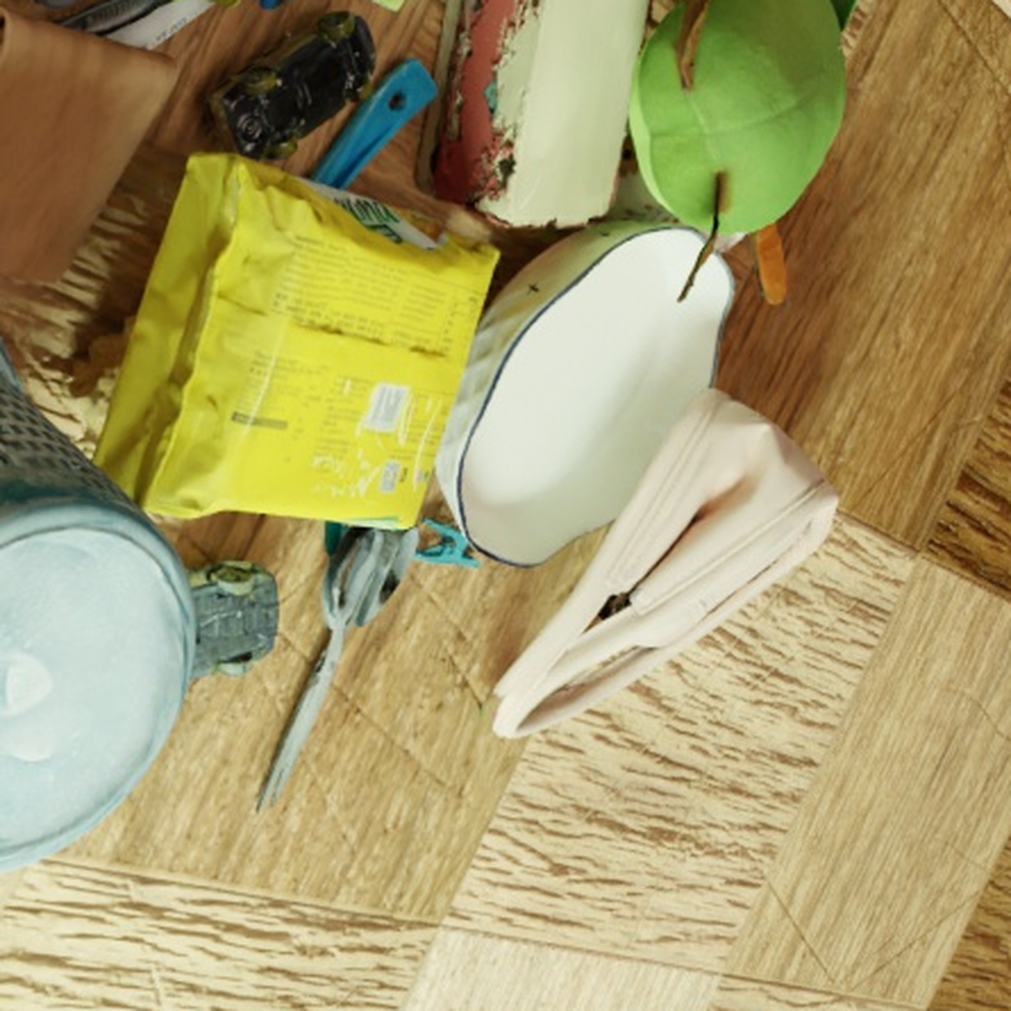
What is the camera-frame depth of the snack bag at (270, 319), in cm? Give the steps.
Edges: (281, 169), (173, 520)
True size parallel to the image plane ≈ 16.6 cm
Apparent size = √((281 - 173)² + (520 - 169)²) = 367 px
Focal length ≈ 2080 px
Depth = focal length · true size / apparent size = 2080 · 16.6 / 367 = 94.1 cm
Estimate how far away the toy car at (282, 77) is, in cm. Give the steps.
Edges: (220, 145), (371, 32)
True size parallel to the image plane ≈ 8.6 cm
Apparent size = √((371 - 220)² + (145 - 32)²) = 189 px
Depth = focal length · true size / apparent size = 2080 · 8.6 / 189 = 94.6 cm
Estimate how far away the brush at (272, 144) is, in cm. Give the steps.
Edges: (71, 385), (430, 209)
True size parallel to the image plane ≈ 18.8 cm
Apparent size = √((430 - 71)² + (385 - 209)²) = 400 px
Depth = focal length · true size / apparent size = 2080 · 18.8 / 400 = 97.8 cm
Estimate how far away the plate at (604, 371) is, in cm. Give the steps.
Edges: (687, 226), (466, 539)
True size parallel to the image plane ≈ 20.5 cm
Apparent size = √((687 - 466)² + (539 - 226)²) = 383 px
Depth = focal length · true size / apparent size = 2080 · 20.5 / 383 = 111.3 cm
